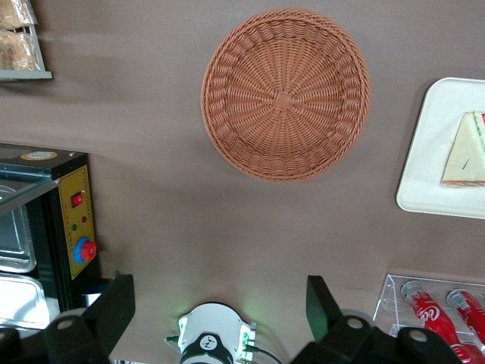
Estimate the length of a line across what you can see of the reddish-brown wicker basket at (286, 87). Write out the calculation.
Real size ≈ 28.7 cm
Opposite edges: (201, 95), (369, 95)
Size in the image = 369 - 201 = 168 px
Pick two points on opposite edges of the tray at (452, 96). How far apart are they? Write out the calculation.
Real size ≈ 27.3 cm
Opposite edges: (440, 80), (440, 214)
Size in the image = 214 - 80 = 134 px
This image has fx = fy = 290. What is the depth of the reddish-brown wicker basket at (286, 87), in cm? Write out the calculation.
Depth = focal length * real size / size in the image = 290 * 28.7 / 168 = 49.5 cm
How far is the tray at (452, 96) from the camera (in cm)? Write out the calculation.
Depth = focal length * real size / size in the image = 290 * 27.3 / 134 = 59.1 cm
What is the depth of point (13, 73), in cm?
52.4
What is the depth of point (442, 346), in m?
0.092
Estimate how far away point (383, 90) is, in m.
0.545
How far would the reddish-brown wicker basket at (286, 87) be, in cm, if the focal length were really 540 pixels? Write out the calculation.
Depth = focal length * real size / size in the image = 540 * 28.7 / 168 = 92.2 cm
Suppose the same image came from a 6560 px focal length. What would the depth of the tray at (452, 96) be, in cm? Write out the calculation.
Depth = focal length * real size / size in the image = 6560 * 27.3 / 134 = 1336.5 cm
